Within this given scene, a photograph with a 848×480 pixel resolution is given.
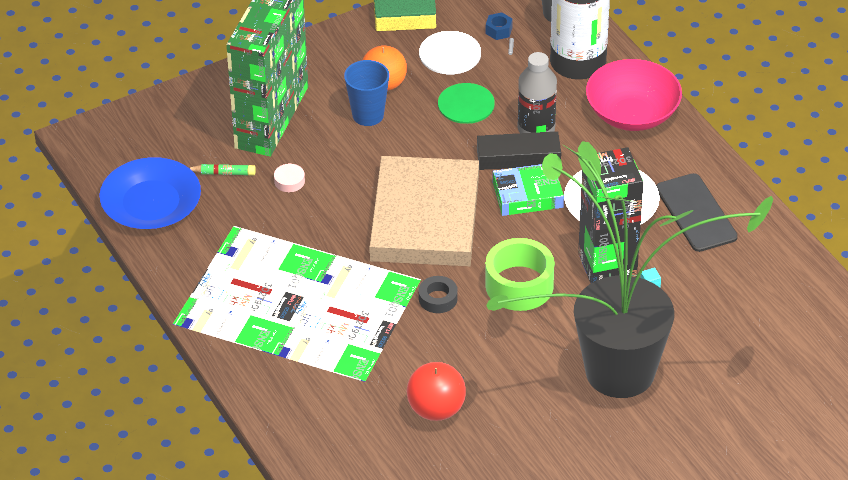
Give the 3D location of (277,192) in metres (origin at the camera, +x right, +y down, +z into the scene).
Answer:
(-0.218, -0.071, 4.126)

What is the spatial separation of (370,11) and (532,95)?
39.6cm

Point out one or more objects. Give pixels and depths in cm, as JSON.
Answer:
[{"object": "marker", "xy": [224, 169], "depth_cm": 414.2}, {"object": "phone", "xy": [704, 208], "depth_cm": 408.4}]

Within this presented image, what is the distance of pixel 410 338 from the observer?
12.866 feet

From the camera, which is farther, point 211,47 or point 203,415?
point 211,47

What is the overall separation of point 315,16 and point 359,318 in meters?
1.643

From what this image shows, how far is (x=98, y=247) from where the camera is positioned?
16.585 feet

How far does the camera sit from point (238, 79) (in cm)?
408.3

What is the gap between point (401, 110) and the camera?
424.7cm

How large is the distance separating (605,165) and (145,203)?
70.8 cm

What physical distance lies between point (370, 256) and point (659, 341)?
49.1 cm

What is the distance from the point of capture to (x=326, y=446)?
3.785 m

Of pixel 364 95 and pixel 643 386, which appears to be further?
pixel 364 95

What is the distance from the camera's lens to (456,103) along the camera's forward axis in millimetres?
4251

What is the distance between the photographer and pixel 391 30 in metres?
4.372

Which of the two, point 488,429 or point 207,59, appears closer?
point 488,429

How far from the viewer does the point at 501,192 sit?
13.405 ft

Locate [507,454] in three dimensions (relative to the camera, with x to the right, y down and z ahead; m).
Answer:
(0.114, 0.292, 3.773)
